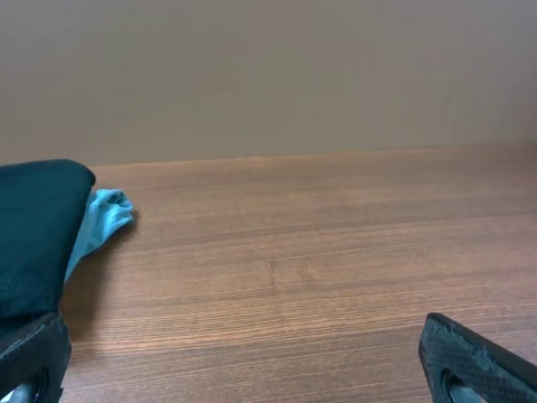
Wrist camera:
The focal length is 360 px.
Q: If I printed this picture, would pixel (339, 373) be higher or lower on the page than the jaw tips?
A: lower
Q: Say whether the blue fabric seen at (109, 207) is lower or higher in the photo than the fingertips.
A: higher
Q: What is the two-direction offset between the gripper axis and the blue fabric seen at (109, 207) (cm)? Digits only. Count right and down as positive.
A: [-16.0, 11.6]
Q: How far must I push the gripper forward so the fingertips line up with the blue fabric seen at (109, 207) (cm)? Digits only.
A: 30.1
